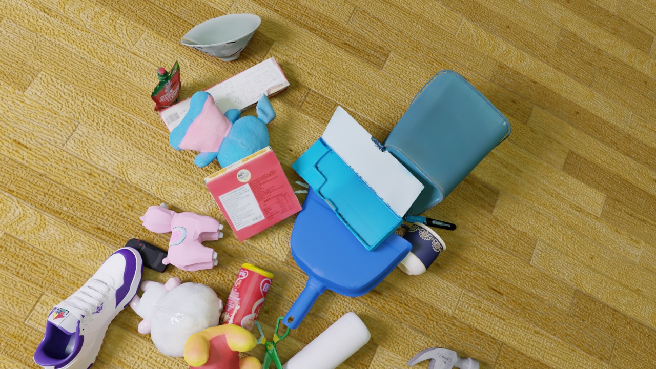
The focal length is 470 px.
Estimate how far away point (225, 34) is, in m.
0.980
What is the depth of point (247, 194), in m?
0.905
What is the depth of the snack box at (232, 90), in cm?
100.3
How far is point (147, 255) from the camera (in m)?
0.888
